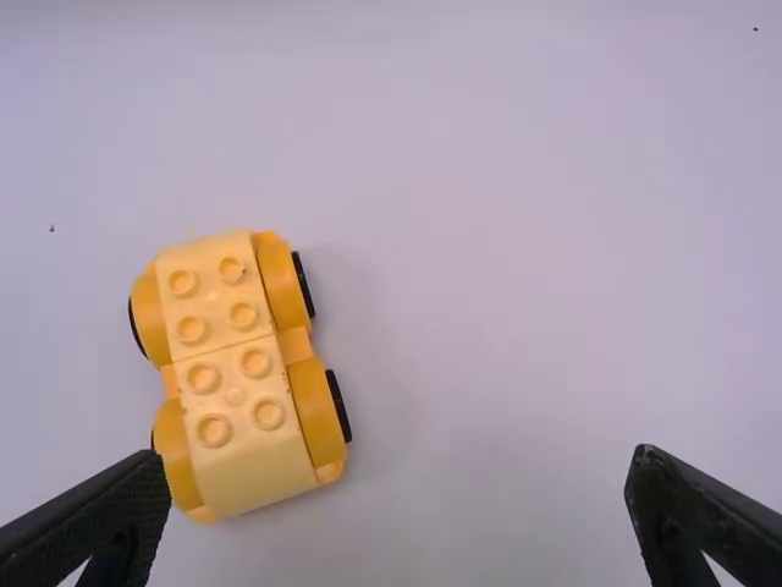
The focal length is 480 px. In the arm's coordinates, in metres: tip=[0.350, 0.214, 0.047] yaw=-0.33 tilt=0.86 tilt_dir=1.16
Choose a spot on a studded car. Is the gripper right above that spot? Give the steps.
Studded car: at (237, 366)
Spot straight below the gripper: (375, 486)
Error right in the picture ≈ -0.044 m
Error up in the picture ≈ 0.033 m
Picture right, in the arm's axes = (cos(yaw), sin(yaw)) = (cos(-0.33), sin(-0.33)) = (0.946, -0.324)
Picture up, in the arm's axes = (-sin(yaw), cos(yaw)) = (0.324, 0.946)
Move = error right * picture right + error up * picture up = -0.044 * (0.946, -0.324) + 0.033 * (0.324, 0.946) = (-0.031, 0.045) m
Goal = tip + move = (0.350, 0.214) + (-0.031, 0.045) = (0.319, 0.259) m
Length of the move = sqrt((-0.031)^2 + 0.045^2) = 0.055 m
Lined up (within 0.02 m)? 0.055 >= 0.02, so no
